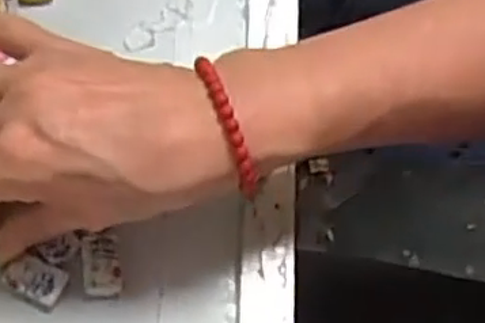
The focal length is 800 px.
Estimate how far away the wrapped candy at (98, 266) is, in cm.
35.4
